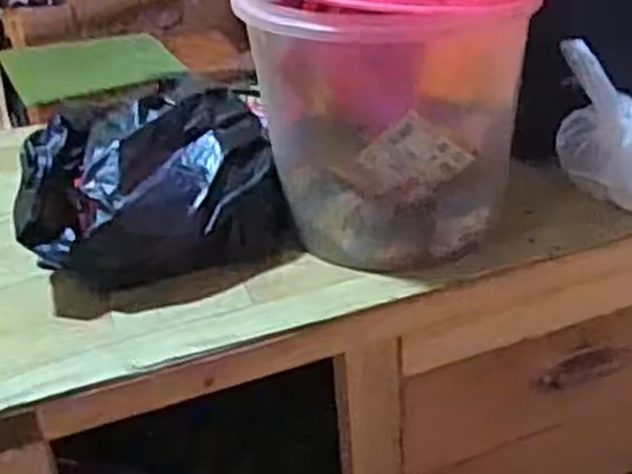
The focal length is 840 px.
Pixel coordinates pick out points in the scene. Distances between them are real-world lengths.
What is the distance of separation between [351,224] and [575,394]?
0.374 meters

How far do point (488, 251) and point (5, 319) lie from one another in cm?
42.0

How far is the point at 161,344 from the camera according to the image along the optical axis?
0.693m

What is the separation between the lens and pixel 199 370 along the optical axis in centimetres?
68.2

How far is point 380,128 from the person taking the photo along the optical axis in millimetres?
679

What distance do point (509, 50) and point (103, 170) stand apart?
0.350 m

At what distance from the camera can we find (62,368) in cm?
67.3

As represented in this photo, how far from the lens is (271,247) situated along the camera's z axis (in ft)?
2.544

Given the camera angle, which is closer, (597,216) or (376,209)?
(376,209)

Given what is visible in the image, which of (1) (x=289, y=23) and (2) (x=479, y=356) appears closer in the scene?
(1) (x=289, y=23)

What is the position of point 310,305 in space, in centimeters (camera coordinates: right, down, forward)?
(-0.4, 5.8, 72.0)

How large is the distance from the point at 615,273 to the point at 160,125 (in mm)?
458

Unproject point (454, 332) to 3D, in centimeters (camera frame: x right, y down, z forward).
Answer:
(12.8, 8.8, 76.6)

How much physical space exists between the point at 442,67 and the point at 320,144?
118 millimetres

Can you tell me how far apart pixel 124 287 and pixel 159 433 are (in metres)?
0.229

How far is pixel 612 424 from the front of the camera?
96.9 cm

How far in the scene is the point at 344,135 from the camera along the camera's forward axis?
2.252ft

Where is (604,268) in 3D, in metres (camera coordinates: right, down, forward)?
(0.282, 0.032, 0.799)

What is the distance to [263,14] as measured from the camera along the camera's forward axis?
2.273 ft

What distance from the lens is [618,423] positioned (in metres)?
0.971
